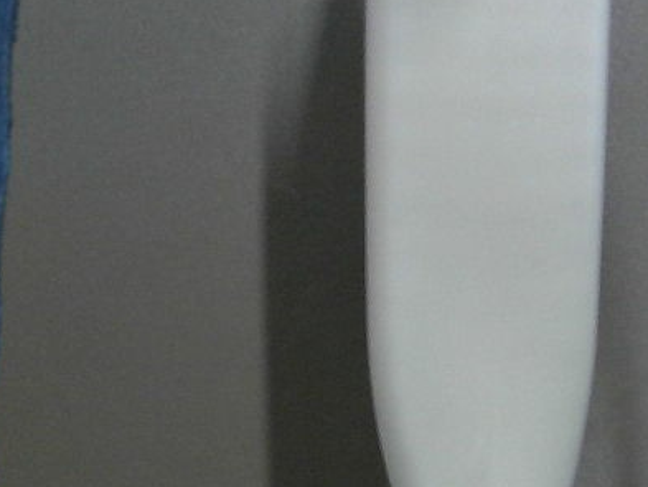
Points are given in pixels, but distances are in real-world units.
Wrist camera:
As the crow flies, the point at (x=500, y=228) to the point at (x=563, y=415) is 29 millimeters.
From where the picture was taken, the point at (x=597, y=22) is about 110 millimeters away.
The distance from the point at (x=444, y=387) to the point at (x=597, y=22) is 58 millimeters.
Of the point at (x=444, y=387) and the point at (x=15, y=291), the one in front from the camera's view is the point at (x=444, y=387).
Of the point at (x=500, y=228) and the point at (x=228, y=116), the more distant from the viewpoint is the point at (x=228, y=116).
